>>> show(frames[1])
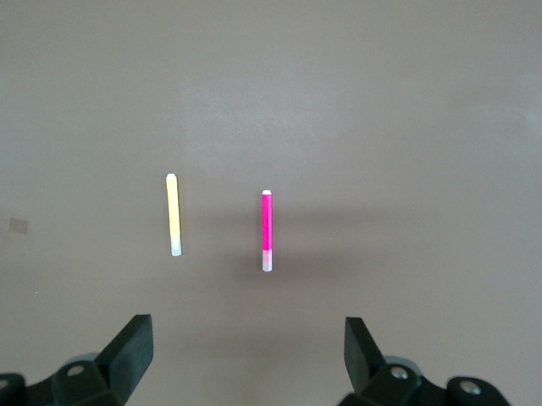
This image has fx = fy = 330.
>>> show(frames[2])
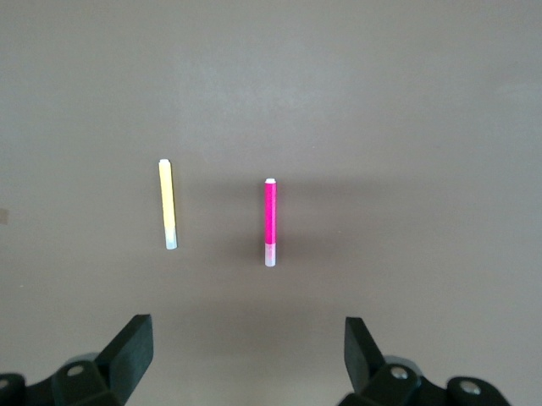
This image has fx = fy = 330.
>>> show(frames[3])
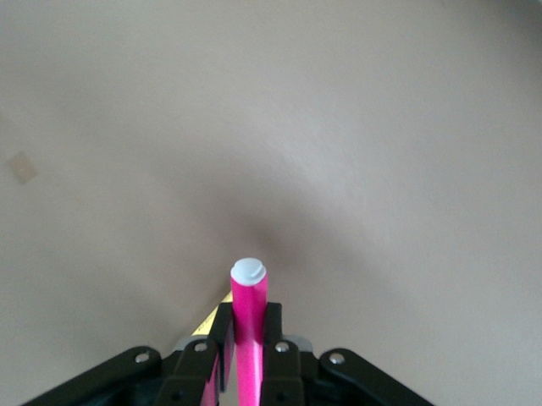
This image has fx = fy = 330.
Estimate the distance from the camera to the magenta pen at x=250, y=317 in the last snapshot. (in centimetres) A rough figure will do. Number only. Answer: 14
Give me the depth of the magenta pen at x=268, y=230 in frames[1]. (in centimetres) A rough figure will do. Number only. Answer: 53
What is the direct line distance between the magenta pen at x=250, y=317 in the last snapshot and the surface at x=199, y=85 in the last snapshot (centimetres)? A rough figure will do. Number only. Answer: 26
